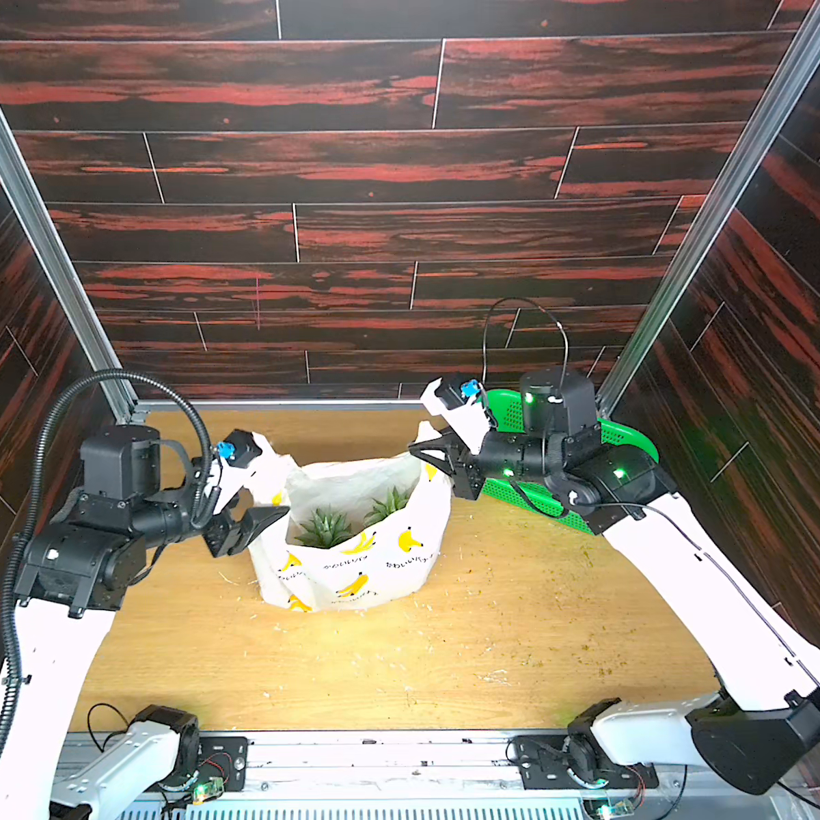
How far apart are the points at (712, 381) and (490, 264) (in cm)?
45.1
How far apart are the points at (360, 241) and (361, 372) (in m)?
0.329
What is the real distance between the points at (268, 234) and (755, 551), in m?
0.979
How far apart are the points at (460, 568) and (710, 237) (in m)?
0.757
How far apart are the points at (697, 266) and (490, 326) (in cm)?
38.6
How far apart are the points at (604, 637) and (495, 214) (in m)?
0.772
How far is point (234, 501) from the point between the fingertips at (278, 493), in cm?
8.8
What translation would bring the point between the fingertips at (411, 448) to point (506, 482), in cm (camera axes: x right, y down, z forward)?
11.0, 4.3, -5.4
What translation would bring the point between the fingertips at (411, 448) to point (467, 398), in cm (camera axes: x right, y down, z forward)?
4.5, -5.4, -11.7
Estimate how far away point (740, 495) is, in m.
0.835
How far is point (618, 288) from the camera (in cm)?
101.1
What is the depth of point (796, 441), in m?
0.732
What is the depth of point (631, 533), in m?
0.459
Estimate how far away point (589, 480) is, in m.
0.475
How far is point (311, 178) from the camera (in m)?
0.830
